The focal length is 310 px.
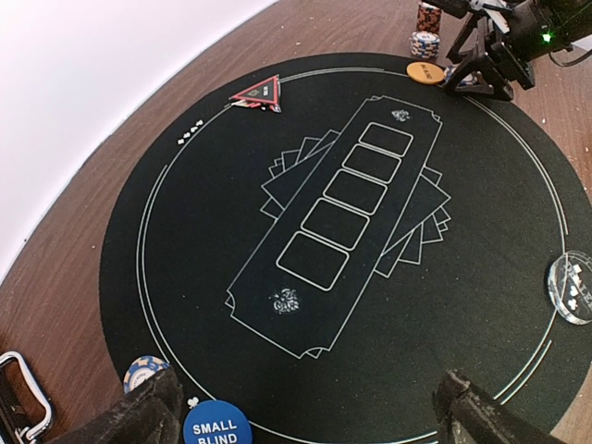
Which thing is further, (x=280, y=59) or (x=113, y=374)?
(x=280, y=59)

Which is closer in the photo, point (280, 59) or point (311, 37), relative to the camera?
point (280, 59)

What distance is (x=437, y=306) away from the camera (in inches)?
7.79

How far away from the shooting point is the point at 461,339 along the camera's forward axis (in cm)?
18.4

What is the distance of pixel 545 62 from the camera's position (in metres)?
0.352

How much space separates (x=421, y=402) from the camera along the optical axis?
0.167m

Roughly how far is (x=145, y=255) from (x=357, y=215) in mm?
184

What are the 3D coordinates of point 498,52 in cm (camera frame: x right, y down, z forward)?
(17.9, -16.5, 21.7)

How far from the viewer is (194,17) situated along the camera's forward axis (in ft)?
1.397

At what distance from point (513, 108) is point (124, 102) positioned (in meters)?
0.527

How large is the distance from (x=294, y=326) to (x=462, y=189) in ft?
0.589

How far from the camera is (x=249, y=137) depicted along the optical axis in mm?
307

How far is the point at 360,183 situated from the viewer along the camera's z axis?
25.9 cm

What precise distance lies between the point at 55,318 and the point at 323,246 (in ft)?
0.875

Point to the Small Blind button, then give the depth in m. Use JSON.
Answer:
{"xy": [216, 427], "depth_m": 0.170}

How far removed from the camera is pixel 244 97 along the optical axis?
0.329 metres

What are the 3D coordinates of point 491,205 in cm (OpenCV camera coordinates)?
(15.9, -2.2, 23.2)

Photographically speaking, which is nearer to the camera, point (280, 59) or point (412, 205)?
point (412, 205)
